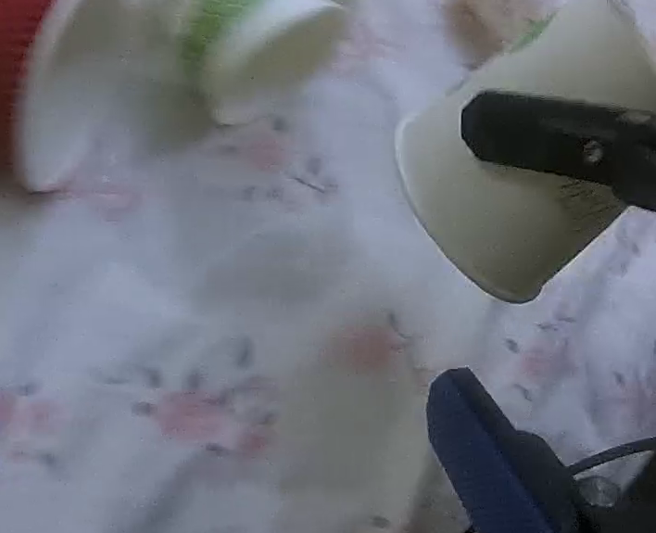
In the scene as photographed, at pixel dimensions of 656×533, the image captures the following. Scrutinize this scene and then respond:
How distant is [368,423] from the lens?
0.754 ft

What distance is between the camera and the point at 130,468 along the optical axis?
18.5 centimetres

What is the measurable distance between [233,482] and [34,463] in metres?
0.072

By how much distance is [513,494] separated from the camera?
84mm

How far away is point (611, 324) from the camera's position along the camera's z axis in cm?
28.9

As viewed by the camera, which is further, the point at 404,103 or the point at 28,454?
the point at 404,103

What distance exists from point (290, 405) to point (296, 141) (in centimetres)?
11.9

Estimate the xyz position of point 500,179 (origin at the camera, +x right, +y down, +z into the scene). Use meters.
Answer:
(0.048, -0.022, 0.149)

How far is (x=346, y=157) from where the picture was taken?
268mm

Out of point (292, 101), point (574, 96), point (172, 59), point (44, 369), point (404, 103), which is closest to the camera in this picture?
point (574, 96)

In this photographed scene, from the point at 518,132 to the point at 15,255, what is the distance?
0.176 m

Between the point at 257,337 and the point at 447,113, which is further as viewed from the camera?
the point at 257,337

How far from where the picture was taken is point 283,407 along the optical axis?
0.219m

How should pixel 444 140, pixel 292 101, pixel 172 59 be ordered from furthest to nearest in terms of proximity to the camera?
pixel 292 101
pixel 172 59
pixel 444 140

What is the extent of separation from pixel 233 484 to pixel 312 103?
0.580 ft

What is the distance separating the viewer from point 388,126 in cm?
28.1

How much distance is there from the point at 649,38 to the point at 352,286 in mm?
353

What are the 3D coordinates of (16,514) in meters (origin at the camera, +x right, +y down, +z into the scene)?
(-0.101, 0.089, 0.161)

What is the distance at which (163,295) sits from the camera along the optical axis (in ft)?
0.702

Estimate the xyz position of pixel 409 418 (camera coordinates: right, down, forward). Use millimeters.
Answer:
(36, 64, 234)

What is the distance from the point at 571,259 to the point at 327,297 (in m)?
0.113

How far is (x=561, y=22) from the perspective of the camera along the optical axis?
5.36 inches

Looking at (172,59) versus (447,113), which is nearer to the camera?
(447,113)
